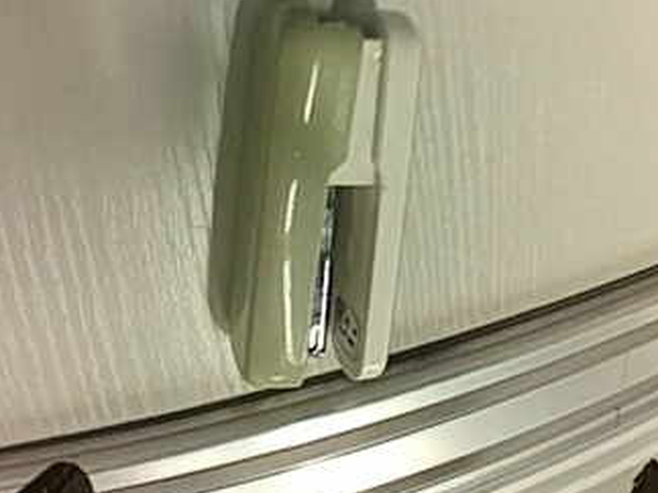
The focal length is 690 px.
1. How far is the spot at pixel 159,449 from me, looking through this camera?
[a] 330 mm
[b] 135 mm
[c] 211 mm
c
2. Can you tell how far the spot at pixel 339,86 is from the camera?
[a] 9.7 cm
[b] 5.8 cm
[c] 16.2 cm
c
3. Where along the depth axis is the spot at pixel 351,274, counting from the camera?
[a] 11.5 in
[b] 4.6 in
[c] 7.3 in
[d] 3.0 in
c
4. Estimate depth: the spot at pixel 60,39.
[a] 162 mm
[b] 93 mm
a
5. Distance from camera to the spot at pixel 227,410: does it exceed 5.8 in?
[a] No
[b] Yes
b
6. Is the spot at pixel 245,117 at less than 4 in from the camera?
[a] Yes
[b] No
b
